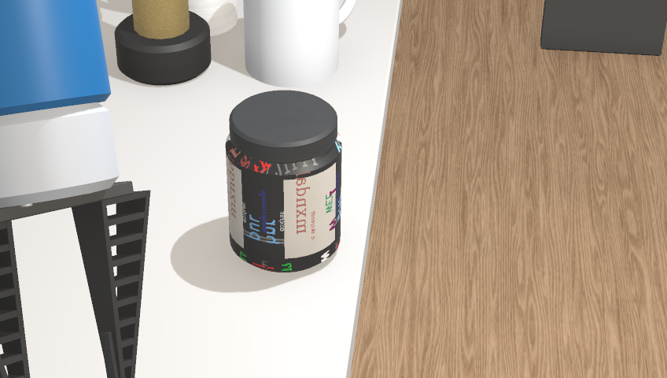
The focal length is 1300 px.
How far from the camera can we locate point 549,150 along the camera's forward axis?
2.088 metres

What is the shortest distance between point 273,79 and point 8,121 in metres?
0.514

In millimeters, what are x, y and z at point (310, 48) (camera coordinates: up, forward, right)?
(110, 1012, -18)

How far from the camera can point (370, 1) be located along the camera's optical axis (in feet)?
3.799

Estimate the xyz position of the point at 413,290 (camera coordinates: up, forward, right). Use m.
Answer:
(-0.140, 1.786, 0.110)

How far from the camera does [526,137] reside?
6.961 ft

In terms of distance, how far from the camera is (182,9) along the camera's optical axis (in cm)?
101.5

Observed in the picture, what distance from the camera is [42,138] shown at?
52.5 centimetres

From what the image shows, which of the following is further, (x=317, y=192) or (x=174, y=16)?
(x=174, y=16)

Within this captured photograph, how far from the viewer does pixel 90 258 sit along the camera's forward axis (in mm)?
584

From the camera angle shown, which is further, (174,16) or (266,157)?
(174,16)

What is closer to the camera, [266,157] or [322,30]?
[266,157]

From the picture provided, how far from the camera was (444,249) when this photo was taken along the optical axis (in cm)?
186.7

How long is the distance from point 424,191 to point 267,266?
3.874ft

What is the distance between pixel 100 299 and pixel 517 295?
49.28 inches

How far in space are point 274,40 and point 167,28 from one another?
8.5cm

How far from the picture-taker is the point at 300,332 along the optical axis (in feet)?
2.565
